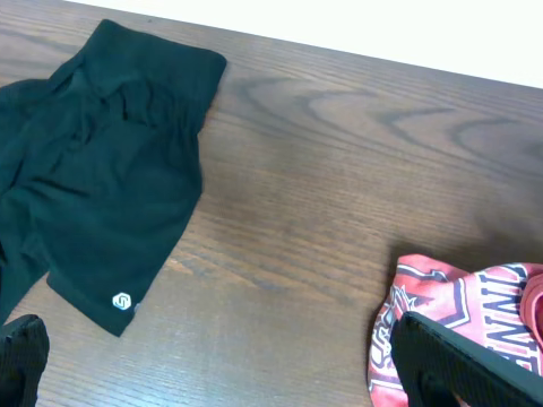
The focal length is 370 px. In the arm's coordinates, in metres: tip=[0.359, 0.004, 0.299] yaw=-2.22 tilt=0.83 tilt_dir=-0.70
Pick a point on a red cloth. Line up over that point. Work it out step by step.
Red cloth: at (481, 303)
Spot straight below the gripper: (202, 342)
Offset right in the picture ≈ 0.252 m
Offset up in the picture ≈ 0.035 m
Picture right, in the arm's axes = (cos(yaw), sin(yaw)) = (cos(-2.22), sin(-2.22)) = (-0.605, -0.797)
Picture up, in the arm's axes = (-sin(yaw), cos(yaw)) = (0.797, -0.605)
Move = offset right * picture right + offset up * picture up = 0.252 * (-0.605, -0.797) + 0.035 * (0.797, -0.605) = (-0.125, -0.222) m
Goal = tip + move = (0.359, 0.004) + (-0.125, -0.222) = (0.234, -0.218) m
Length of the move = sqrt((-0.125)^2 + (-0.222)^2) = 0.255 m
Already lined up (within 0.02 m)? 0.255 >= 0.02, so no
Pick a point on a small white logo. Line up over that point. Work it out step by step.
Small white logo: at (121, 300)
Spot straight below the gripper: (202, 342)
Offset right in the picture ≈ -0.086 m
Offset up in the picture ≈ 0.042 m
Picture right, in the arm's axes = (cos(yaw), sin(yaw)) = (cos(-2.22), sin(-2.22)) = (-0.605, -0.797)
Picture up, in the arm's axes = (-sin(yaw), cos(yaw)) = (0.797, -0.605)
Move = offset right * picture right + offset up * picture up = -0.086 * (-0.605, -0.797) + 0.042 * (0.797, -0.605) = (0.086, 0.043) m
Goal = tip + move = (0.359, 0.004) + (0.086, 0.043) = (0.445, 0.047) m
Length of the move = sqrt(0.086^2 + 0.043^2) = 0.096 m
Already lined up (within 0.02 m)? 0.096 >= 0.02, so no
